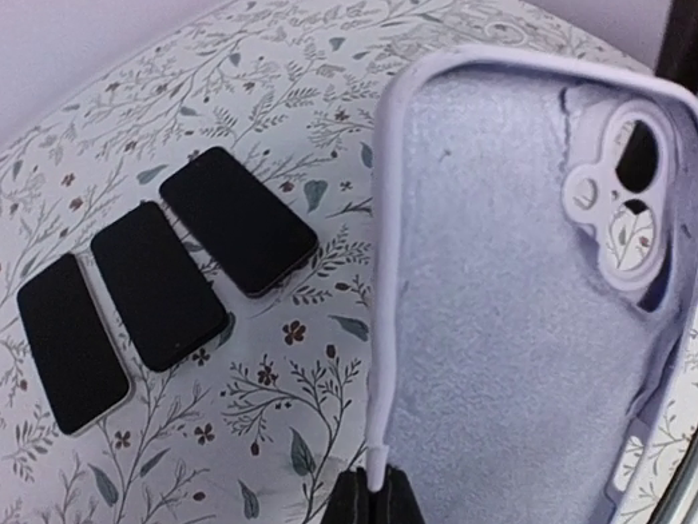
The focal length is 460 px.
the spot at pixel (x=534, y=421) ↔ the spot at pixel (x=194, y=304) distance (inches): 10.7
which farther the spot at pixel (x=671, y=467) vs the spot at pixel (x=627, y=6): spot at pixel (x=627, y=6)
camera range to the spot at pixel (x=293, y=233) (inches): 13.5
